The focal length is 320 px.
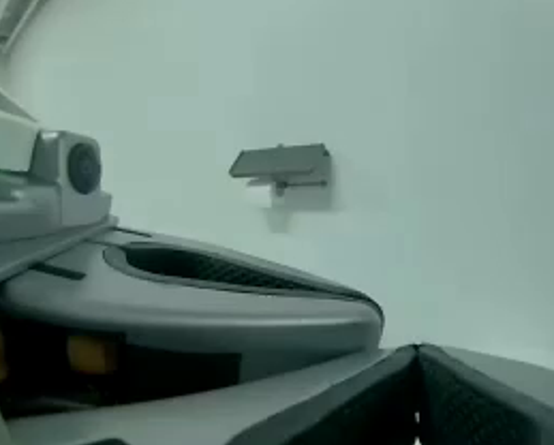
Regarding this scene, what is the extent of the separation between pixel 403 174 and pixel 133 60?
120.8 cm

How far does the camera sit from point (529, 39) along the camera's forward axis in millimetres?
473

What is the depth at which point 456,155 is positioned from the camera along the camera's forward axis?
63.9 centimetres

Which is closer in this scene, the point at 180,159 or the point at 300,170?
the point at 300,170

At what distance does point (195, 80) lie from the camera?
1096 millimetres

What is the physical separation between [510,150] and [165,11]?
1.278 meters

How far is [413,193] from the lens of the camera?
72.6 cm

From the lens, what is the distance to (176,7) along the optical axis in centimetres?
110.8

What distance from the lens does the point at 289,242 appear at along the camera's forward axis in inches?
39.14

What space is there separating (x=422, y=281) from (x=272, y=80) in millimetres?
690

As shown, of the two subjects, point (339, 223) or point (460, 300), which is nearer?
point (460, 300)

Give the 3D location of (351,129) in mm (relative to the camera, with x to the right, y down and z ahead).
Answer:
(178, -236, 789)

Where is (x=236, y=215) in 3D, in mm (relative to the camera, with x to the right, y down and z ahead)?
(-129, -23, 1093)

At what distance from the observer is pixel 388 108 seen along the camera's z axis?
28.21 inches

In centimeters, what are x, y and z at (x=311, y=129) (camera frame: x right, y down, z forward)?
(8.2, -24.8, 86.0)

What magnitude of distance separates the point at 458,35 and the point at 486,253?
1.728 ft

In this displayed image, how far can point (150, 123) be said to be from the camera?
4.251ft

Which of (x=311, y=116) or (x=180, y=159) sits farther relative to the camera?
(x=180, y=159)

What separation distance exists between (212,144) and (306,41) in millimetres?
451

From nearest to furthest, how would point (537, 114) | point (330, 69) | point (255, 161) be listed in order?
point (537, 114) → point (330, 69) → point (255, 161)

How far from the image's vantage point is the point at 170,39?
1.155m

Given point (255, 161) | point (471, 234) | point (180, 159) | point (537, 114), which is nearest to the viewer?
point (537, 114)

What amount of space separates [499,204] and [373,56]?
47.6 centimetres
